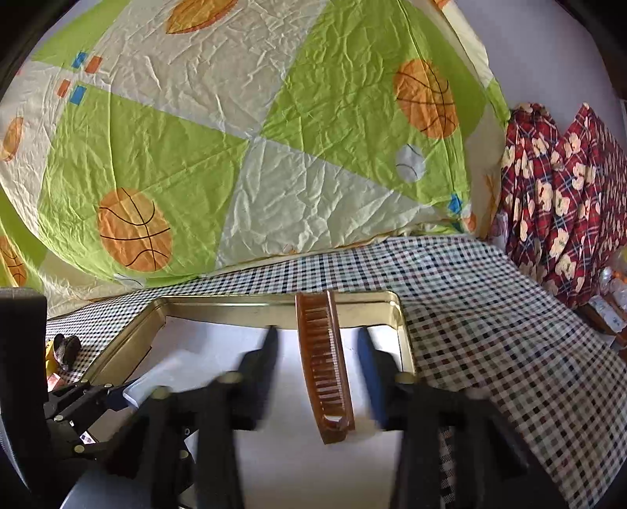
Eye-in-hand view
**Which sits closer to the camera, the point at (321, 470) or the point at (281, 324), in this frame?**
point at (321, 470)

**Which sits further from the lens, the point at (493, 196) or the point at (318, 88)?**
point at (493, 196)

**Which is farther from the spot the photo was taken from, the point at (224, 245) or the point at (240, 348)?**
point at (224, 245)

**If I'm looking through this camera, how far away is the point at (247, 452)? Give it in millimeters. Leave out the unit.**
129

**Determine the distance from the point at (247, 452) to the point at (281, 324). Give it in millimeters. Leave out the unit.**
139

